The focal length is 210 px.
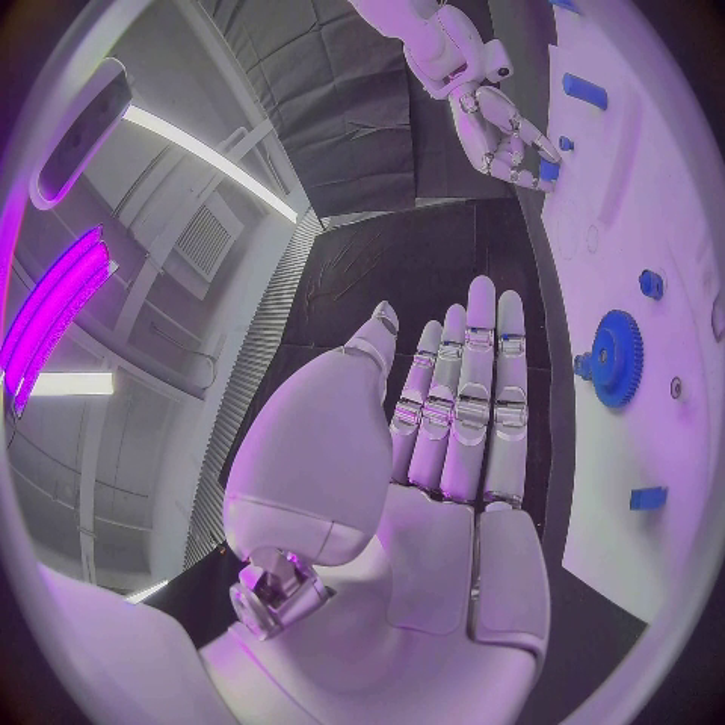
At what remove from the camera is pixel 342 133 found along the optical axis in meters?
0.873

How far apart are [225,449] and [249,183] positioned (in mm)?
1597

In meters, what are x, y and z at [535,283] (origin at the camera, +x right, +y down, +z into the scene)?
(0.707, -0.273, 0.663)

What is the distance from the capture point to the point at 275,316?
54.92 inches

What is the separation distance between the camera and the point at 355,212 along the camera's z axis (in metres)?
1.258

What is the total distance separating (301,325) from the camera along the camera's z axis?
1.181 meters

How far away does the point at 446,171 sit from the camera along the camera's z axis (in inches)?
36.39

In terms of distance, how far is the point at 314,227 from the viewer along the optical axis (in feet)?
5.356

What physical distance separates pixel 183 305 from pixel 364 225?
1748mm

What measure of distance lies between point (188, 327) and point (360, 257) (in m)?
1.723

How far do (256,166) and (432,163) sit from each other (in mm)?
2065

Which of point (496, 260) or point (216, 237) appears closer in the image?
point (496, 260)

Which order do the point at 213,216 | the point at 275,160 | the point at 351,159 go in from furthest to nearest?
the point at 275,160 → the point at 213,216 → the point at 351,159

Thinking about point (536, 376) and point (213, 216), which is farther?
point (213, 216)

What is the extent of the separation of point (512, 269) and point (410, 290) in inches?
18.70

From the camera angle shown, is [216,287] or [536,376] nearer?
[536,376]

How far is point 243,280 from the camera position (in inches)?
71.23

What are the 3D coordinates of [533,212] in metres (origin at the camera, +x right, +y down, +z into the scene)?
(0.314, -0.229, 0.269)

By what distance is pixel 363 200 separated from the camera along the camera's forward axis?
3.873ft

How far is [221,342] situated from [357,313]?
4.460 feet

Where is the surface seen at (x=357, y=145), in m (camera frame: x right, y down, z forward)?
(-0.052, -0.992, 0.916)

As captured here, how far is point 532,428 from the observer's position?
54.5cm

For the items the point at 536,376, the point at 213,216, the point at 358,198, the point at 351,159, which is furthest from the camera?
the point at 213,216
